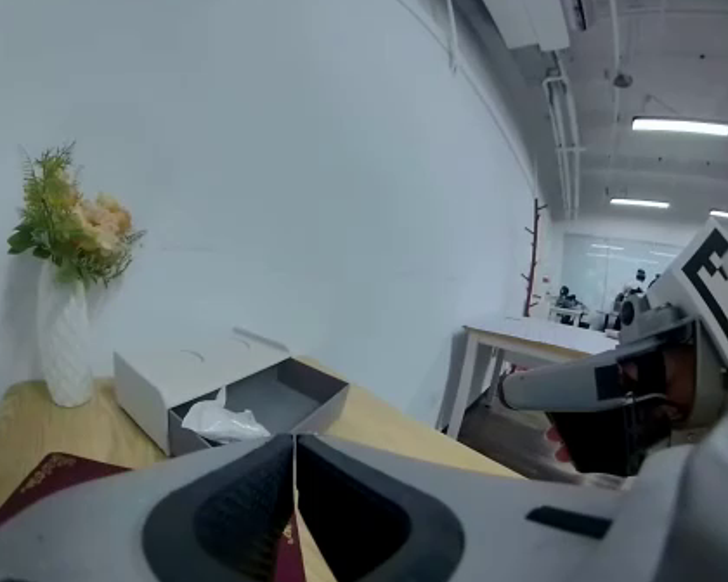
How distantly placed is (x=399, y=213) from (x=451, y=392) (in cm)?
105.8

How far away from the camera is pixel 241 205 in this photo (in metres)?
0.446

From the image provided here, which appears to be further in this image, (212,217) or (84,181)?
(212,217)

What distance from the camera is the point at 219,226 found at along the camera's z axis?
41.6cm

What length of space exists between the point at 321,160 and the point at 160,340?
51.9 centimetres

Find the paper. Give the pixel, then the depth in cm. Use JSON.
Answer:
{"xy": [222, 421], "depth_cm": 21.1}

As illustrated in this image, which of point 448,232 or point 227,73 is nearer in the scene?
point 227,73

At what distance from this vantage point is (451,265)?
115.2 cm

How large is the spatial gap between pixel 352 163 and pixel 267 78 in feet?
0.947

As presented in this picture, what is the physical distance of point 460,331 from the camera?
1.339 metres

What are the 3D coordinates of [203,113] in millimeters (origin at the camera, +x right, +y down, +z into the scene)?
(-265, -331, 364)

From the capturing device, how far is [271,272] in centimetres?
50.9

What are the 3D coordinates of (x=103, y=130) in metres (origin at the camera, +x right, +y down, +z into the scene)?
(-0.377, -0.266, 0.241)

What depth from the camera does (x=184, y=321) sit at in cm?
38.1

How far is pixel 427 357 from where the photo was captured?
3.606ft

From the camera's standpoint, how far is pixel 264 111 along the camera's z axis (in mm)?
456

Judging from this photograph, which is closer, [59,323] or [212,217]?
[59,323]

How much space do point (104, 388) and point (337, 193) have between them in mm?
625
